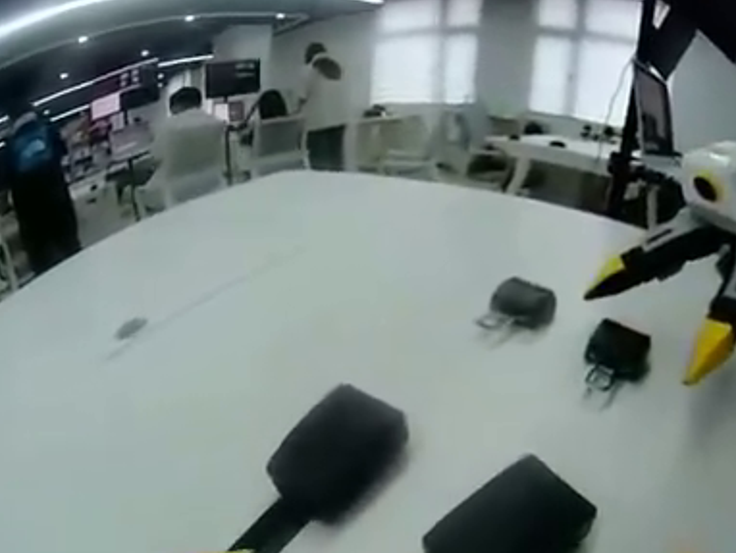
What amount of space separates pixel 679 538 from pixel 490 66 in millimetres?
4762

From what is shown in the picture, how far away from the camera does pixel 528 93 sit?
152.99 inches

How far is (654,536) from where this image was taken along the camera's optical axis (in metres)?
0.147

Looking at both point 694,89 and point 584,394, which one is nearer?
point 584,394

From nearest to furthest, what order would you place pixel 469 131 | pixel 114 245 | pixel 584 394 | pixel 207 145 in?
pixel 584 394 → pixel 114 245 → pixel 207 145 → pixel 469 131

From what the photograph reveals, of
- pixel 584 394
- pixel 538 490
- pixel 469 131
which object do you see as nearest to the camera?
pixel 538 490

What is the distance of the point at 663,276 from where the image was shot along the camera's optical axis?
0.287 meters

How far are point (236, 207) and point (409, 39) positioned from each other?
4.563 metres

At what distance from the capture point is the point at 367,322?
36.6cm

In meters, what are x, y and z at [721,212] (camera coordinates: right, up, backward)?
(0.253, 0.066, -0.221)

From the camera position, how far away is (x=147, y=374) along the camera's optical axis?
1.043 feet

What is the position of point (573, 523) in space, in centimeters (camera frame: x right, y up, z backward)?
(9.2, -11.1, -14.5)

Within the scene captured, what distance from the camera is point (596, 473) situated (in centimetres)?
19.5

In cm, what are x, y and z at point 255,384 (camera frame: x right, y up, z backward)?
(-8.8, -7.7, -29.7)

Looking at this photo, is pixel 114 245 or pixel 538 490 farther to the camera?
pixel 114 245

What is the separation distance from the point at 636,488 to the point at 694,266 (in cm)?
49.2

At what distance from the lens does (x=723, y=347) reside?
19.5 centimetres

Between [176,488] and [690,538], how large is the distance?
12.19 inches

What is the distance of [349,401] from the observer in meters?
0.229

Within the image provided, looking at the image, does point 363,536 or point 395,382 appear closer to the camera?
point 363,536

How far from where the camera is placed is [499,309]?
0.351m

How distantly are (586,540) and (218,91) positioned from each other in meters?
3.891

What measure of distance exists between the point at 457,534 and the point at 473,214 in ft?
1.942
